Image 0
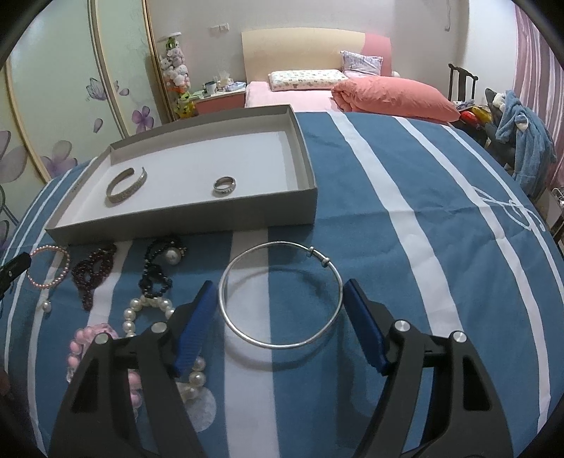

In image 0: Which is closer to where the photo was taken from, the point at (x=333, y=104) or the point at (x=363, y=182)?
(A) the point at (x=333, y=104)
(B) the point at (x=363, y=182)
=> B
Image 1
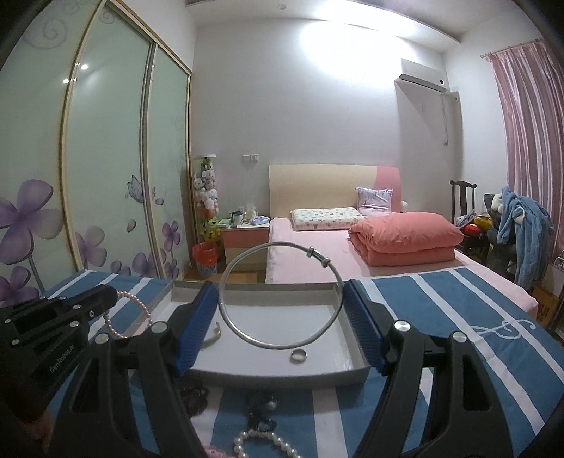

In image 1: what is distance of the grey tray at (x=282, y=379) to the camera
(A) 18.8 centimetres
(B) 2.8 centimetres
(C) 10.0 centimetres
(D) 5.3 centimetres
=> A
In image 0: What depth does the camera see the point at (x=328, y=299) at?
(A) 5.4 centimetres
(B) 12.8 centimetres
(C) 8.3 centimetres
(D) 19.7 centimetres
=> B
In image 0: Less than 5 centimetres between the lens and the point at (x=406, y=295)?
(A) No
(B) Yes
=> A
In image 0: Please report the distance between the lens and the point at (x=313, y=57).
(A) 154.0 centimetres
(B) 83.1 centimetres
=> A
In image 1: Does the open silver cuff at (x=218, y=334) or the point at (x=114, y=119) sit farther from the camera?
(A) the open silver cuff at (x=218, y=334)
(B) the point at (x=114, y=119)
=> B
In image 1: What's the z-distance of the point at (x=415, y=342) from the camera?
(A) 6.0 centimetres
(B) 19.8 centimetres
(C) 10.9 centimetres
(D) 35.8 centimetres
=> A
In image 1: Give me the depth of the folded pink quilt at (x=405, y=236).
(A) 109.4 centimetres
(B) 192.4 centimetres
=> A
